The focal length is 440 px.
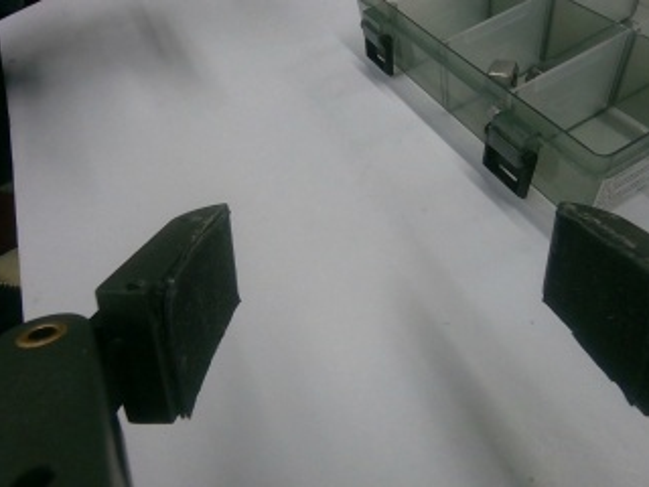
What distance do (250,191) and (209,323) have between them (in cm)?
15.4

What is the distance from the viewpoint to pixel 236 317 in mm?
191

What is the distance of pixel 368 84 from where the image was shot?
26.4cm

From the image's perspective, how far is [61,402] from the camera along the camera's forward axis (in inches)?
2.26

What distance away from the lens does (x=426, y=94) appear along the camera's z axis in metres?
0.24

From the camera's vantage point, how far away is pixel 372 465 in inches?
5.63

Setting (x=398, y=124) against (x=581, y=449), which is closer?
(x=581, y=449)

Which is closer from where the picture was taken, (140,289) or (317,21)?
(140,289)

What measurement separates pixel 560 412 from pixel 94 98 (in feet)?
1.15

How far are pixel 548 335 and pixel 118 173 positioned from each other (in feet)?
0.81

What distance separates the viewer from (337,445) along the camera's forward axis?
0.15 m

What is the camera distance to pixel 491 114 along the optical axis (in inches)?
7.34

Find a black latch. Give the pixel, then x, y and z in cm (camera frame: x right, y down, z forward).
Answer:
(510, 161), at (7.6, -3.4, 17.6)

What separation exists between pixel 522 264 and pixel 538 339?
0.03m

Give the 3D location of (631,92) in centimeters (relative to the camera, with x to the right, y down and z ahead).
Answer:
(14.1, -6.9, 19.0)

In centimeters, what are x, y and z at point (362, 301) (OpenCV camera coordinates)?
(1.6, 2.4, 18.0)

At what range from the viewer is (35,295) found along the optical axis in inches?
9.09

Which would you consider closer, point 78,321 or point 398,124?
point 78,321
